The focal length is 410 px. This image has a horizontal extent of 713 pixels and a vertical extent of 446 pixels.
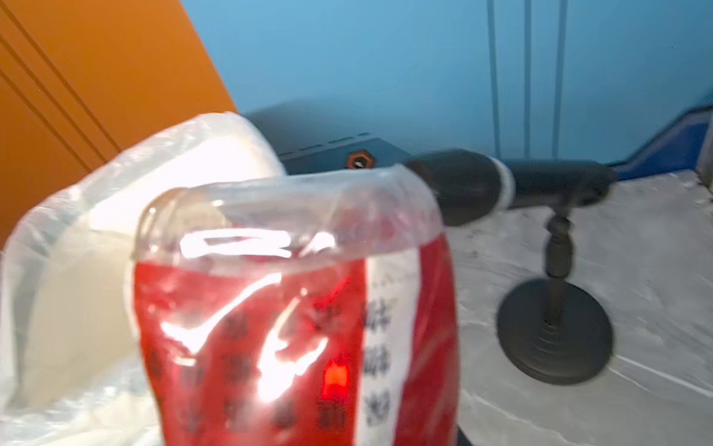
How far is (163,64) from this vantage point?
0.48m

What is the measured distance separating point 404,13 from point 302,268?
448 millimetres

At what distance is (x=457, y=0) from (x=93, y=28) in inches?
16.39

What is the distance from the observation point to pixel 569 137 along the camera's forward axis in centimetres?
56.0

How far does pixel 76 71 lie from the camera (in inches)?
18.99

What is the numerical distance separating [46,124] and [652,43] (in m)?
0.77

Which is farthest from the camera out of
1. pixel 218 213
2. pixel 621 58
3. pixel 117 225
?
pixel 621 58

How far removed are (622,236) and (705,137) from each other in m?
0.17

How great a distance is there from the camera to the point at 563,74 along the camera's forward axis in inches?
19.53

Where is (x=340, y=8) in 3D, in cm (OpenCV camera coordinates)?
(-2.0, -22.0, 43.7)

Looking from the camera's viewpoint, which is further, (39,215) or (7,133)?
(7,133)

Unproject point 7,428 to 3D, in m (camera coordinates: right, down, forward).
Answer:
(-0.200, 0.110, 0.221)

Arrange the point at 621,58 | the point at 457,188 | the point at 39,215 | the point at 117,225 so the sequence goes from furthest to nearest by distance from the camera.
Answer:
the point at 621,58 > the point at 117,225 > the point at 39,215 > the point at 457,188

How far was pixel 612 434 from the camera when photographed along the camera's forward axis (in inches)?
16.30

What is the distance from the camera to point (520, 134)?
0.56 m

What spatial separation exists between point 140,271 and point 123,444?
259mm

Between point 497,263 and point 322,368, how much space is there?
535 mm

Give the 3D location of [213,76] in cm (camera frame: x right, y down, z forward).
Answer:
(-18.1, -17.4, 49.1)

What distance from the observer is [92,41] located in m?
0.46

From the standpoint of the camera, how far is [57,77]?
0.49 meters

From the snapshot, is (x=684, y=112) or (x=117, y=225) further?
(x=684, y=112)

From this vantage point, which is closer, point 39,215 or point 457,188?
point 457,188

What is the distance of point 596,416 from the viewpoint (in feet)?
1.40
